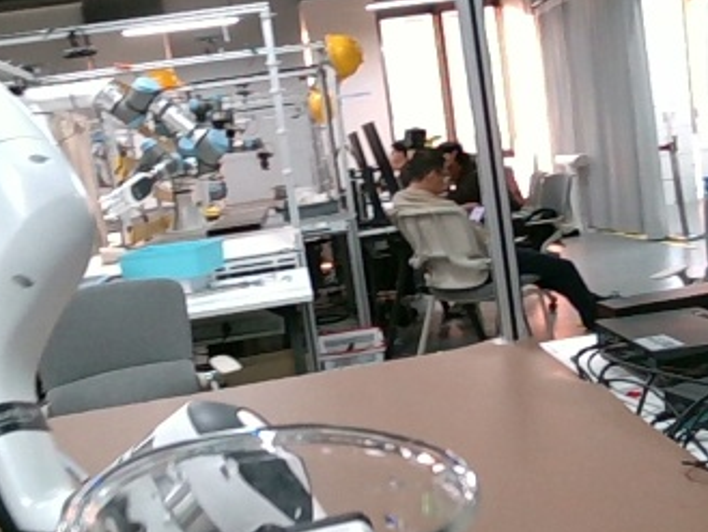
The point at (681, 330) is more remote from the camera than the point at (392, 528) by 111.8 centimetres.
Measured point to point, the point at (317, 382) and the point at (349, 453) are 131.5 centimetres apart.
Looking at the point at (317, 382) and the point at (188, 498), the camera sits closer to the point at (188, 498).
